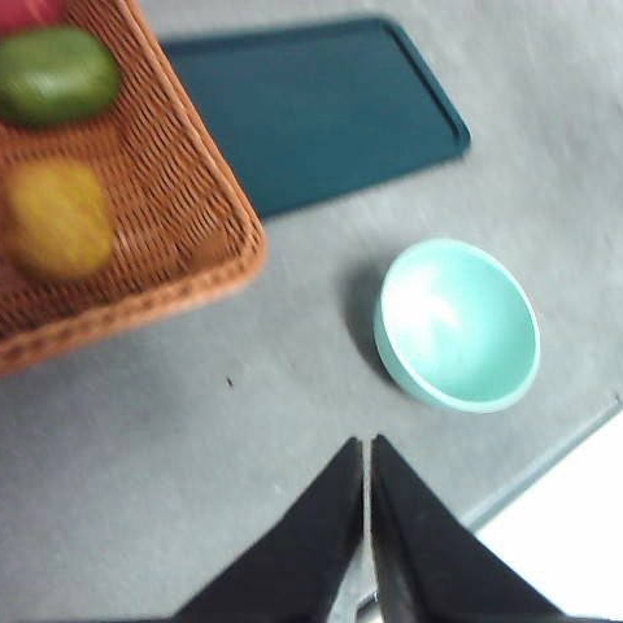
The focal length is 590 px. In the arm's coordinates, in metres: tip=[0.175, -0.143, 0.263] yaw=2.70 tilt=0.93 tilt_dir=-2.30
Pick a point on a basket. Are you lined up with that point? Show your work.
Basket: pixel (100, 248)
Where the gripper would land, going straight down: (212, 573)
Offset right in the image ≈ -0.086 m
Offset up in the image ≈ 0.151 m
Image right, in the arm's axes = (cos(yaw), sin(yaw)) = (cos(2.70), sin(2.70)) = (-0.904, 0.427)
Image up, in the arm's axes = (-sin(yaw), cos(yaw)) = (-0.427, -0.904)
Move = offset right × image right + offset up × image up = -0.086 × (-0.904, 0.427) + 0.151 × (-0.427, -0.904) = (0.013, -0.173) m
Target = tip + move = (0.175, -0.143) + (0.013, -0.173) = (0.188, -0.316) m
Length of the move = √(0.013² + (-0.173)²) = 0.173 m
Lined up (within 0.02 m)? 0.173 ≥ 0.02, so no
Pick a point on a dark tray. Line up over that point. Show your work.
Dark tray: pixel (313, 109)
Where the gripper would land, going straight down: (212, 573)
Offset right in the image ≈ 0.034 m
Offset up in the image ≈ 0.345 m
Image right, in the arm's axes = (cos(yaw), sin(yaw)) = (cos(2.70), sin(2.70)) = (-0.904, 0.427)
Image up, in the arm's axes = (-sin(yaw), cos(yaw)) = (-0.427, -0.904)
Move = offset right × image right + offset up × image up = 0.034 × (-0.904, 0.427) + 0.345 × (-0.427, -0.904) = (-0.178, -0.297) m
Target = tip + move = (0.175, -0.143) + (-0.178, -0.297) = (-0.003, -0.440) m
Length of the move = √((-0.178)² + (-0.297)²) = 0.346 m
Lined up before moving (within 0.02 m)? 0.346 ≥ 0.02, so no
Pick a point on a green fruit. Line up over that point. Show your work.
Green fruit: pixel (46, 77)
Where the gripper would land, going straight down: (212, 573)
Offset right in the image ≈ -0.135 m
Offset up in the image ≈ 0.247 m
Image right, in the arm's axes = (cos(yaw), sin(yaw)) = (cos(2.70), sin(2.70)) = (-0.904, 0.427)
Image up, in the arm's axes = (-sin(yaw), cos(yaw)) = (-0.427, -0.904)
Move = offset right × image right + offset up × image up = -0.135 × (-0.904, 0.427) + 0.247 × (-0.427, -0.904) = (0.017, -0.281) m
Target = tip + move = (0.175, -0.143) + (0.017, -0.281) = (0.192, -0.424) m
Length of the move = √(0.017² + (-0.281)²) = 0.282 m
Lined up before moving (within 0.02 m)? 0.282 ≥ 0.02, so no
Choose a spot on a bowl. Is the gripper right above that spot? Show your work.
Bowl: pixel (458, 326)
Where the gripper would land, going straight down: (212, 573)
Offset right in the image ≈ 0.165 m
Offset up in the image ≈ 0.181 m
Image right, in the arm's axes = (cos(yaw), sin(yaw)) = (cos(2.70), sin(2.70)) = (-0.904, 0.427)
Image up, in the arm's axes = (-sin(yaw), cos(yaw)) = (-0.427, -0.904)
Move = offset right × image right + offset up × image up = 0.165 × (-0.904, 0.427) + 0.181 × (-0.427, -0.904) = (-0.226, -0.093) m
Target = tip + move = (0.175, -0.143) + (-0.226, -0.093) = (-0.051, -0.236) m
Length of the move = √((-0.226)² + (-0.093)²) = 0.244 m
Lined up (within 0.02 m)? 0.244 ≥ 0.02, so no
